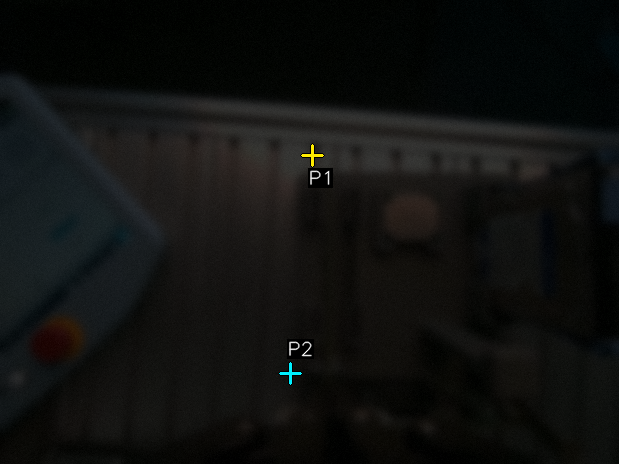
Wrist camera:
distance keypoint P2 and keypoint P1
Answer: 21.4 cm
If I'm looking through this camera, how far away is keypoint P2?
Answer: 36.4 cm
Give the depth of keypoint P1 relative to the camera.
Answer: 37.8 cm
